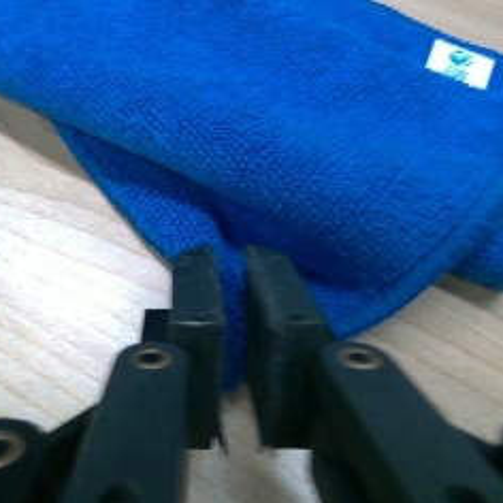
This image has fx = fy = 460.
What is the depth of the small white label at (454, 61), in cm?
15.1
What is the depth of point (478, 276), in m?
0.108
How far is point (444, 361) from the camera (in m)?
0.111
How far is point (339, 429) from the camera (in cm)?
6.1
